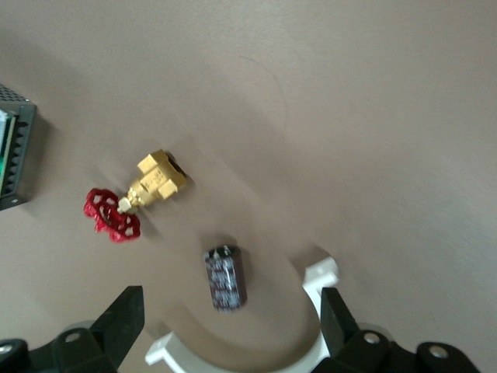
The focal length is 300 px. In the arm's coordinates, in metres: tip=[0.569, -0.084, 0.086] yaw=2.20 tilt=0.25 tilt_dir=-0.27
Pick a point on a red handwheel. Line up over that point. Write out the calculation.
Red handwheel: at (113, 217)
Where the gripper would land: (259, 238)
Offset right in the image ≈ -0.110 m
Offset up in the image ≈ 0.023 m
Image right, in the arm's axes = (cos(yaw), sin(yaw)) = (cos(2.20), sin(2.20)) = (-0.589, 0.808)
Image up, in the arm's axes = (-sin(yaw), cos(yaw)) = (-0.808, -0.589)
Move = offset right · image right + offset up · image up = -0.110 · (-0.589, 0.808) + 0.023 · (-0.808, -0.589) = (0.046, -0.102) m
Target = tip + move = (0.569, -0.084) + (0.046, -0.102) = (0.615, -0.186) m
Length of the move = √(0.046² + (-0.102)²) = 0.112 m
Lined up before moving (within 0.02 m)? 0.112 ≥ 0.02, so no
